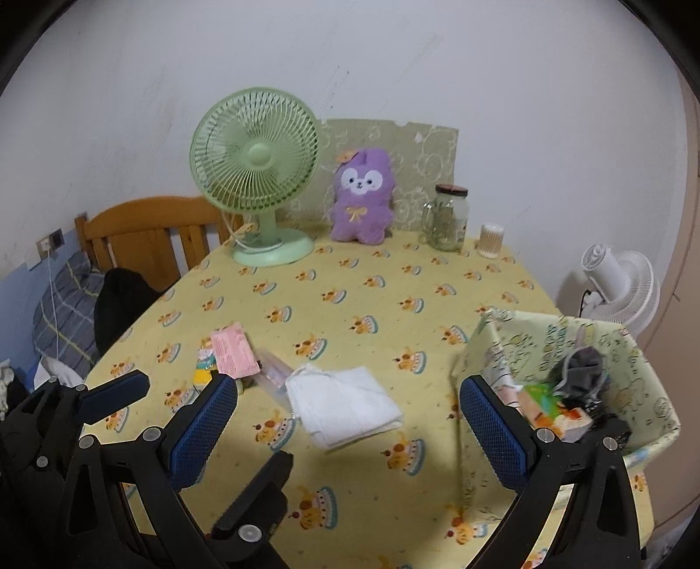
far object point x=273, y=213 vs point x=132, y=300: Point x=132, y=300.
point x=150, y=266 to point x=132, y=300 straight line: 20.7 centimeters.
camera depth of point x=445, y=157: 55.0 centimeters.
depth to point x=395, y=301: 39.2 centimeters.
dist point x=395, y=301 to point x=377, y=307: 3.1 centimeters.
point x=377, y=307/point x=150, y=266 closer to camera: Point x=377, y=307.
